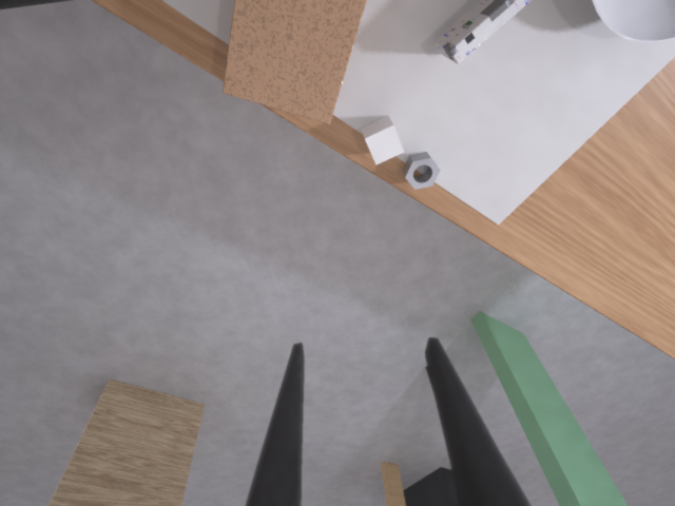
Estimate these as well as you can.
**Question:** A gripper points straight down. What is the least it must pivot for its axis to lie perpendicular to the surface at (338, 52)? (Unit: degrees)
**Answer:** roughly 0 deg

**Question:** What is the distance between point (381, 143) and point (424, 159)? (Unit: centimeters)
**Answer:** roughly 5.4 centimetres

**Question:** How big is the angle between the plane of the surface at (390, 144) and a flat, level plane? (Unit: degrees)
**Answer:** roughly 0 deg

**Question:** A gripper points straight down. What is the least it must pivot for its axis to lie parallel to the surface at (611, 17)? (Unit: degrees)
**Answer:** roughly 37 deg

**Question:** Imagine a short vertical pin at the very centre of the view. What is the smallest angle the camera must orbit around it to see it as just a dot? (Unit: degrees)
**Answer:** roughly 37 deg

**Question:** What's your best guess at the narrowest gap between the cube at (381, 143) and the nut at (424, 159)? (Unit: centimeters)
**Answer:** roughly 2.0 centimetres

